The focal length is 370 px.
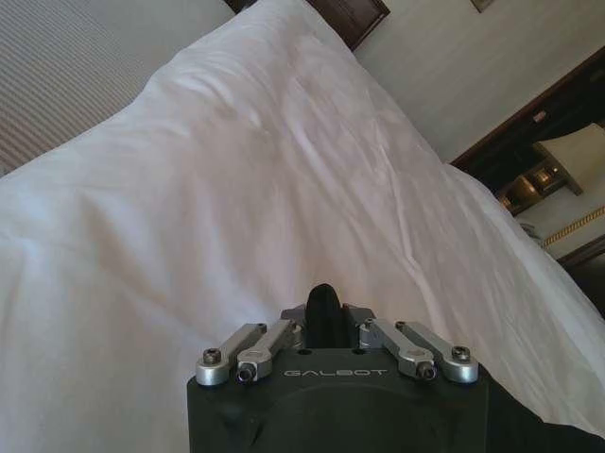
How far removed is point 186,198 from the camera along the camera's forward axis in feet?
0.731

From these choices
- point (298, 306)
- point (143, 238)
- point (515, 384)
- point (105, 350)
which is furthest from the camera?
point (515, 384)

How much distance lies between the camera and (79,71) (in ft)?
1.623

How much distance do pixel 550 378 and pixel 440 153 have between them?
3319 mm

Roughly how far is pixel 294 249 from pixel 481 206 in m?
1.469

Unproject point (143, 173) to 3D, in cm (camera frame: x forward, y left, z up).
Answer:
(21.4, 9.3, 3.4)

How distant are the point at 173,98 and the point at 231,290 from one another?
192 millimetres

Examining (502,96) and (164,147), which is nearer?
(164,147)

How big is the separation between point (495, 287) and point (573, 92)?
3.372 meters

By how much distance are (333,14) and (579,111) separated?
2.296 metres

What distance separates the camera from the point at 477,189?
5.460ft

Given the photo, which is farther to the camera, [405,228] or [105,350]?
[405,228]

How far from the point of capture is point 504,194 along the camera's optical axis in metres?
2.593

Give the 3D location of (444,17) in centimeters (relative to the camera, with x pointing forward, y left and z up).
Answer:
(302.6, -114.2, 175.6)

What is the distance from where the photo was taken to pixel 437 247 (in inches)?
22.65

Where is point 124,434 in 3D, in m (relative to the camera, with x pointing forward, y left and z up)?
(0.133, 0.065, -0.073)

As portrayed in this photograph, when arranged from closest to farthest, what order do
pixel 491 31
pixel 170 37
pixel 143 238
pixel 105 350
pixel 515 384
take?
pixel 105 350 → pixel 143 238 → pixel 515 384 → pixel 170 37 → pixel 491 31

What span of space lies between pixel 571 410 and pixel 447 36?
3.240 meters

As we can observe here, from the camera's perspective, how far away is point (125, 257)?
17.4 cm

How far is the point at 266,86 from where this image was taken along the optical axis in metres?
0.451

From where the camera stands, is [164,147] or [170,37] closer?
[164,147]

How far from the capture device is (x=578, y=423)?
0.597 m

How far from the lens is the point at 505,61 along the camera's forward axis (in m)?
3.196
